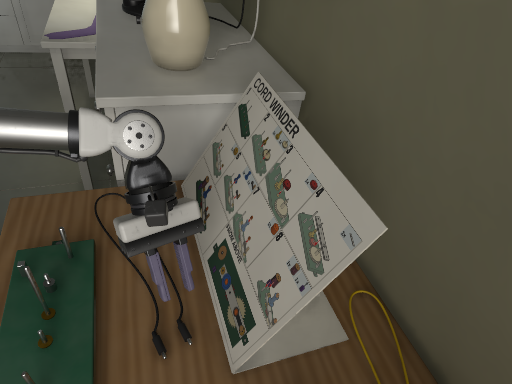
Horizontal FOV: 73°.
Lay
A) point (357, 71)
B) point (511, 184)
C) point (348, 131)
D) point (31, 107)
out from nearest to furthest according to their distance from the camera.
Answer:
point (511, 184) → point (357, 71) → point (348, 131) → point (31, 107)

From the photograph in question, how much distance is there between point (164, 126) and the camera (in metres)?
0.757

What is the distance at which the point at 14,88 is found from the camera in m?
2.565

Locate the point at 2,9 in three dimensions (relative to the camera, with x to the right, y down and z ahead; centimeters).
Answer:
(-204.9, -147.5, 280.7)

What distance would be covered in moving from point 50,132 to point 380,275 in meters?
0.565

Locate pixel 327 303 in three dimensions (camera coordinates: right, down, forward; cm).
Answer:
(12.2, 19.1, 59.4)

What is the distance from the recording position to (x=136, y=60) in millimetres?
822

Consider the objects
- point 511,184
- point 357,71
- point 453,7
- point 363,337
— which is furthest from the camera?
point 357,71

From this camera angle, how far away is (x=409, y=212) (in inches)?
21.51

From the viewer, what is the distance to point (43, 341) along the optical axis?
466 millimetres

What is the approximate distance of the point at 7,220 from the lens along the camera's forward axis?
0.650 meters

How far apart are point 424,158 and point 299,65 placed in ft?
1.420

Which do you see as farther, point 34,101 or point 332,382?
point 34,101

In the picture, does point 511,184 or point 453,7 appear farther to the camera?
point 453,7

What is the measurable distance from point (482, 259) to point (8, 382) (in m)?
0.612

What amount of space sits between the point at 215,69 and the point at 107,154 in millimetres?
1486

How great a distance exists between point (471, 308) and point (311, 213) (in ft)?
0.813

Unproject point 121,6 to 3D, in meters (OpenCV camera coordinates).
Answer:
(-0.447, -0.617, 1.154)

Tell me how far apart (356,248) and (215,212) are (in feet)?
1.021

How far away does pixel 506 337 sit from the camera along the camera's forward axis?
0.420 metres

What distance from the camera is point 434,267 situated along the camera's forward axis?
0.512m

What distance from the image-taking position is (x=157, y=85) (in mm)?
733

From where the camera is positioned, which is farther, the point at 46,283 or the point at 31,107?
the point at 31,107
